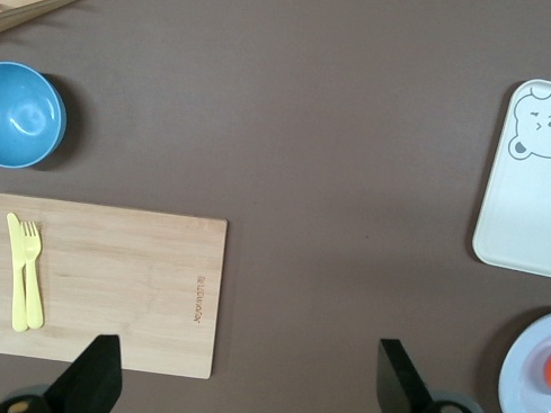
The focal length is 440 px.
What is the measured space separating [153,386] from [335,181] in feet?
1.34

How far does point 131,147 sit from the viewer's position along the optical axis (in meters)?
0.61

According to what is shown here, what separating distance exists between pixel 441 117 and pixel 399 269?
8.82 inches

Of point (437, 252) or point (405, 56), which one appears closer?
point (405, 56)

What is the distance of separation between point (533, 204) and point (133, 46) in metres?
0.60

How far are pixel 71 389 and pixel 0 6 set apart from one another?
0.59 m

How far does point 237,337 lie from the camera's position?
64.9cm

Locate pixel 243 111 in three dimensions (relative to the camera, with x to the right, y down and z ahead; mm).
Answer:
(-44, -131, 604)

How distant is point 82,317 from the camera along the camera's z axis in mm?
635

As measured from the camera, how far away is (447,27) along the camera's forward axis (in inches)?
23.14

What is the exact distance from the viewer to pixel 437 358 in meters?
0.66

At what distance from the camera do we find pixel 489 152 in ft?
2.01

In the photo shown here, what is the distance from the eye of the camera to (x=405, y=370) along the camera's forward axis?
0.421ft

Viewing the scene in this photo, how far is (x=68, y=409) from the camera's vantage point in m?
0.12

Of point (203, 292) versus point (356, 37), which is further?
point (203, 292)

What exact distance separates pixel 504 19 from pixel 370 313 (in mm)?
452

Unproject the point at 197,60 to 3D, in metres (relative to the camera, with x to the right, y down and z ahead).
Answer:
(-0.107, -0.201, 0.594)

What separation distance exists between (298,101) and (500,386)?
507 mm

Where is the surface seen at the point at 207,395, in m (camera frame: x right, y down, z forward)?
(-0.102, 0.286, 0.662)

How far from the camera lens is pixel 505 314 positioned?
25.45 inches
